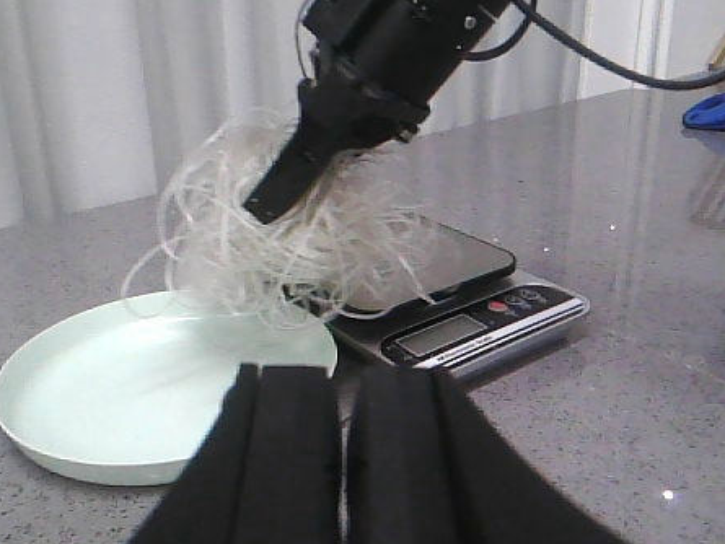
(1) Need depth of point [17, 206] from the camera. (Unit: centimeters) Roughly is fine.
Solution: Approx. 73 cm.
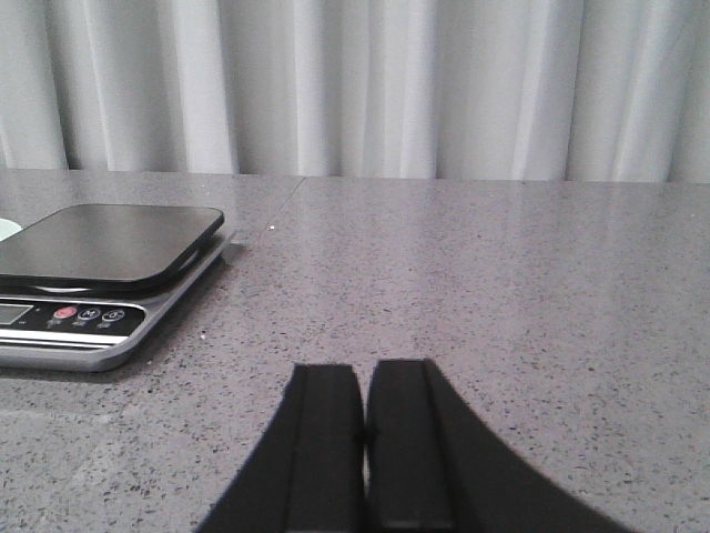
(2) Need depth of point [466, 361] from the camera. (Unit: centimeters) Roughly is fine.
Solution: Approx. 32 cm.
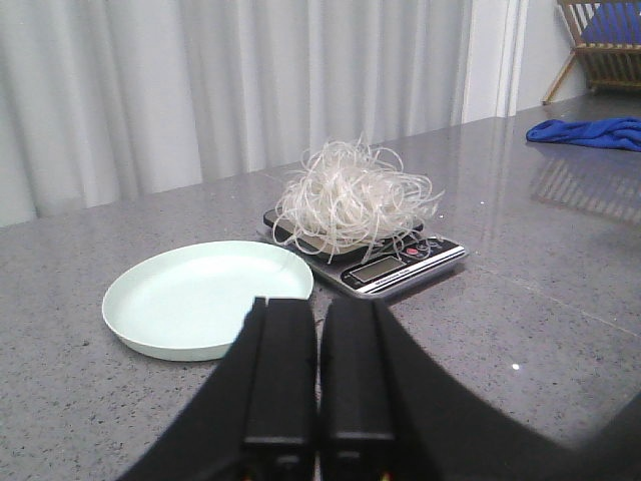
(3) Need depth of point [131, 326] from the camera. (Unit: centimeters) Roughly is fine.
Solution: Approx. 42 cm.
